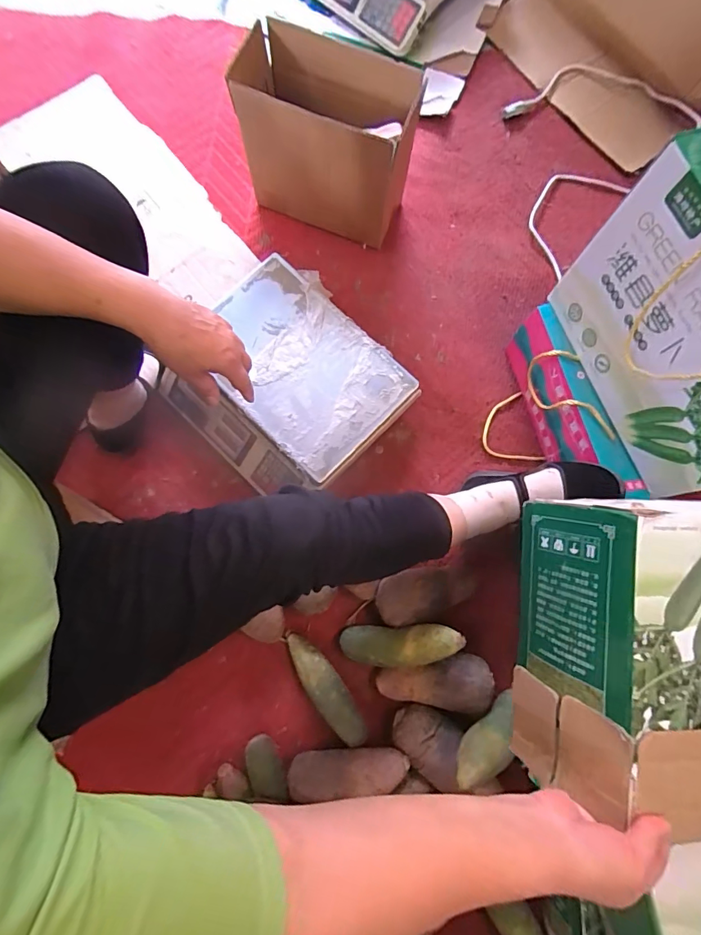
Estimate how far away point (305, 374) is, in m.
0.684
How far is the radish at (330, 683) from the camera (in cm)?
66.6
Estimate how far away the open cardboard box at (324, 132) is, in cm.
74.7
